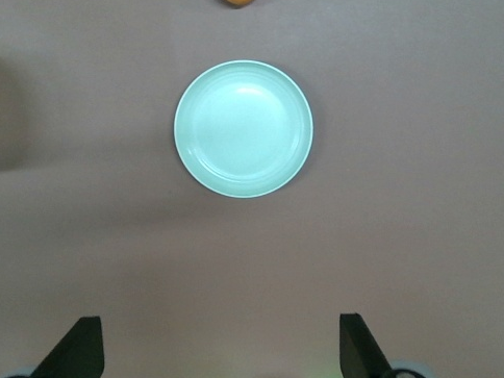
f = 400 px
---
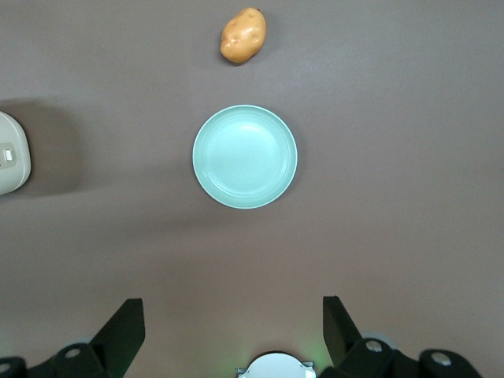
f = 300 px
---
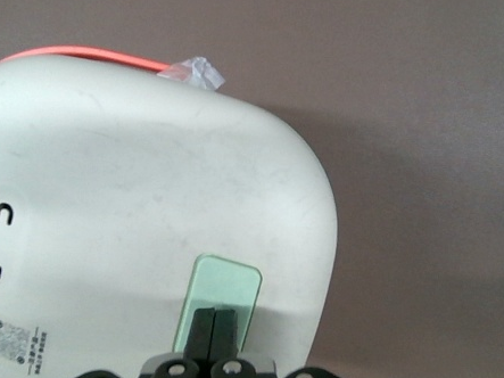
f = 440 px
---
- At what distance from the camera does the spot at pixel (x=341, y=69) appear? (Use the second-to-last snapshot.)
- 21.9 in
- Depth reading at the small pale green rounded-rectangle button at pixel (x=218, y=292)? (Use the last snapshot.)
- 6.4 in
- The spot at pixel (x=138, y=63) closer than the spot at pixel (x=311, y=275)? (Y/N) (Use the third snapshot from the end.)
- Y
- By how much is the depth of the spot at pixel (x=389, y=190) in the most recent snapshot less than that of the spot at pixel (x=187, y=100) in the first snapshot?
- 9.2 in
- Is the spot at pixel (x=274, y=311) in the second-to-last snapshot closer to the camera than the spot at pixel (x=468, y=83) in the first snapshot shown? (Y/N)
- N
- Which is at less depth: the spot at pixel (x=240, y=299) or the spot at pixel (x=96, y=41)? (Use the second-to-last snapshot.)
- the spot at pixel (x=96, y=41)
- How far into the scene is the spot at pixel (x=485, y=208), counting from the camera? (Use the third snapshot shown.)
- 12.6 in
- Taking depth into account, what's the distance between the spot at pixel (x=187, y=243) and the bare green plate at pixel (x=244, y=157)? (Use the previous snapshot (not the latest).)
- 8.6 in
